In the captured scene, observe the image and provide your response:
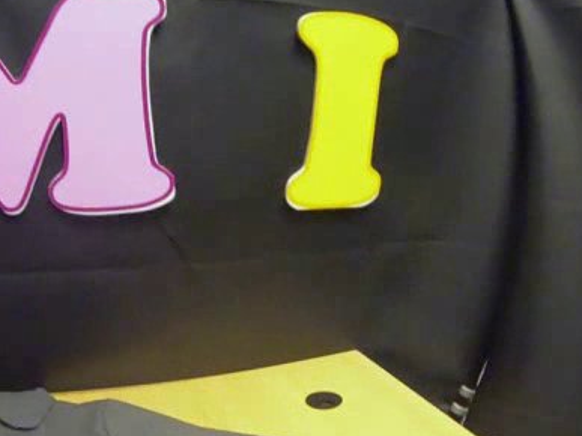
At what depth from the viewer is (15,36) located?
0.444m

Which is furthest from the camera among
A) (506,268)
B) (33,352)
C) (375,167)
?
(506,268)

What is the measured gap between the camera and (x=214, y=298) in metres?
0.638

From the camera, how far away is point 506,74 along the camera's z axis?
32.18 inches

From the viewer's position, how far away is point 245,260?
64.6 centimetres

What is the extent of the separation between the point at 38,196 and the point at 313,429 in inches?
18.53

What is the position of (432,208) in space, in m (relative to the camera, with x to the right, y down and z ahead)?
(0.239, -0.020, 0.784)

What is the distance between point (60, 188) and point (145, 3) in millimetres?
275

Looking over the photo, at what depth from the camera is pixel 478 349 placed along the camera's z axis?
3.048 feet

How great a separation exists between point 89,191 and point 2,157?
0.371 ft

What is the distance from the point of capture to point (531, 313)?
0.824 meters

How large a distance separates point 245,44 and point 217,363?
1.640 feet

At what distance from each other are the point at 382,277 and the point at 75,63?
0.567 m

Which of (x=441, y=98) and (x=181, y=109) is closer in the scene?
(x=181, y=109)

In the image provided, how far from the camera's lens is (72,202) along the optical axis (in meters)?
0.515

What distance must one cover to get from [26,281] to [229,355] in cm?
31.6

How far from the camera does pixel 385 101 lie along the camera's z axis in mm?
698

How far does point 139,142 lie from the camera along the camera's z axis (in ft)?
1.760

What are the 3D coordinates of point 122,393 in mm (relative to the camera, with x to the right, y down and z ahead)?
(-224, 282, 604)

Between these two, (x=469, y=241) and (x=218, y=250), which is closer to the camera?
(x=218, y=250)

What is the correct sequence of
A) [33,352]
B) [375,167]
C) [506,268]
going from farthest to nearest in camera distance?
1. [506,268]
2. [375,167]
3. [33,352]

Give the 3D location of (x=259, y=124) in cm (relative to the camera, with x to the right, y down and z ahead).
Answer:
(-3.6, -13.6, 61.0)

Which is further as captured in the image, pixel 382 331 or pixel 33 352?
pixel 382 331
